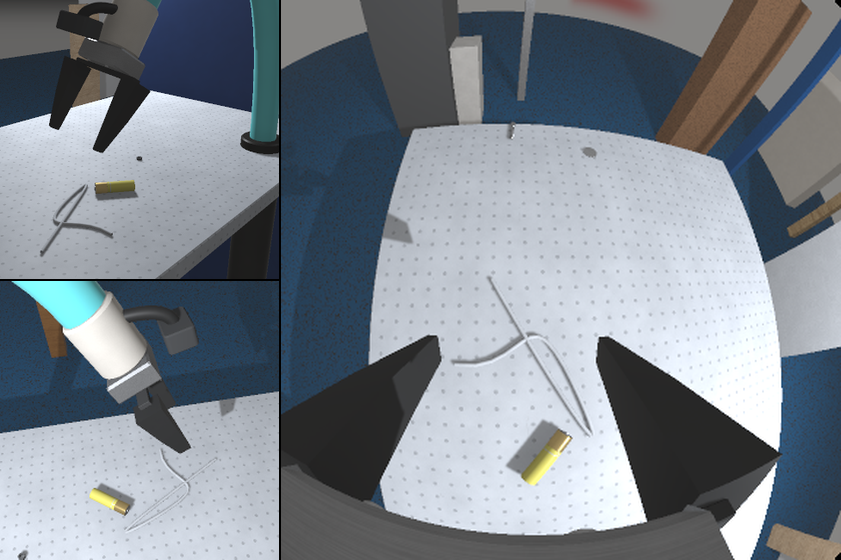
What's the as-the-crow-flies distance from the battery at <546, 457> to the point at <487, 446> in inches?

2.4 inches

For my depth test, please say which of the battery at <546, 457> and the point at <308, 333> is the farther object.

the point at <308, 333>

How far does the camera sit from the point at <362, 343> in inches?

30.9 inches

Which is farther away in this picture, the point at <501, 280> or the point at <725, 138>?

the point at <725, 138>

Which is the more faraway one, the point at <294, 201> or the point at <287, 383>?

the point at <294, 201>

The point at <487, 446> — depth in inches?

8.4 inches

